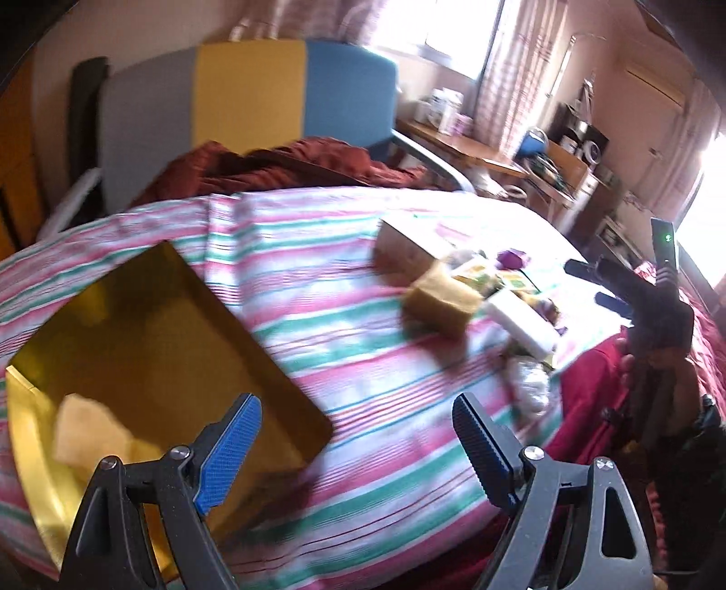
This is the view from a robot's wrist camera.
**dist the spot at [231, 504] to the spot at [511, 213]? In centimetres, please. A rough figure will do. Digits only.**
82

**dist the spot at [387, 331] to the spot at [184, 364]? In centimetres, please. A rough figure will do. Digits only.**
21

**dist the spot at [522, 463] to the spot at [458, 90]? In centimetres, please. A rough figure will do. Digits only.**
180

**Which one is farther, camera-wise: the spot at [458, 90] or the spot at [522, 463]?**
spot at [458, 90]

